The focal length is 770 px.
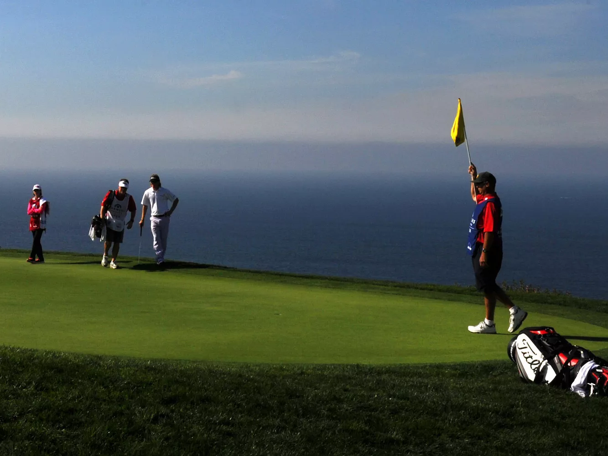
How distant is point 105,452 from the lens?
4686 mm

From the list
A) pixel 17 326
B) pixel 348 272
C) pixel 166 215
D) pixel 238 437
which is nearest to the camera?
pixel 238 437

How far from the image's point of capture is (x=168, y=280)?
12448 mm

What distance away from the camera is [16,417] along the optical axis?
4.92 metres

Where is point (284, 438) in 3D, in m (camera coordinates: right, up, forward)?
(-0.13, -1.42, 5.17)

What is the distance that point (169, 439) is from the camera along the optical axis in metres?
4.94

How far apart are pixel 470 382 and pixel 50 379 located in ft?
11.6

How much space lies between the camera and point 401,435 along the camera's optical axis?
17.8 ft

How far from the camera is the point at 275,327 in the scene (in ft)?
28.6

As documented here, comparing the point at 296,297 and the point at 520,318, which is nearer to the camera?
the point at 520,318

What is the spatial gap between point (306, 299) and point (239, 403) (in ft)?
17.5

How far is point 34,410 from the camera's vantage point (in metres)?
5.03

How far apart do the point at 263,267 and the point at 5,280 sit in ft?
223

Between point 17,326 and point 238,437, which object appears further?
point 17,326

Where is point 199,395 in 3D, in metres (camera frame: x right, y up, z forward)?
(-0.76, -1.22, 5.59)

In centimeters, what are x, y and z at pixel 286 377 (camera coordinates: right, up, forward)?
(-15, -123, 628)

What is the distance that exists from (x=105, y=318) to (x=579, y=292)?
6833 cm

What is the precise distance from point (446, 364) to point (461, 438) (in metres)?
1.88

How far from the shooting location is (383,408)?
5814mm

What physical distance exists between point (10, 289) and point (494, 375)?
6.73 m

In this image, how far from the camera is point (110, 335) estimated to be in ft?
25.7

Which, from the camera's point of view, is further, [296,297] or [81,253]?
[81,253]

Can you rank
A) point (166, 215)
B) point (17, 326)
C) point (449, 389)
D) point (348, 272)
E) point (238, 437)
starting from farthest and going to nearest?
1. point (348, 272)
2. point (166, 215)
3. point (17, 326)
4. point (449, 389)
5. point (238, 437)
